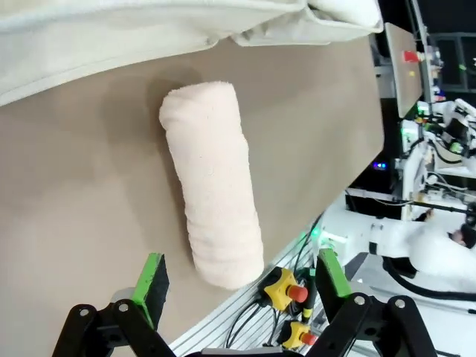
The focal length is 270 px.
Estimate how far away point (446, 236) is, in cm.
52.3
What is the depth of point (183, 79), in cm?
27.2
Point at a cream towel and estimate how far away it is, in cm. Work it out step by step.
Position in the image: (216, 187)
Endpoints: (183, 194), (250, 178)
Span in the image = sqrt((250 - 183)^2 + (194 - 178)^2) = 69 px
True span: about 6.6 cm
Distance = focal length * true span / span in the image = 270 * 6.6 / 69 = 25.8 cm
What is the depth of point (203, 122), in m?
0.224
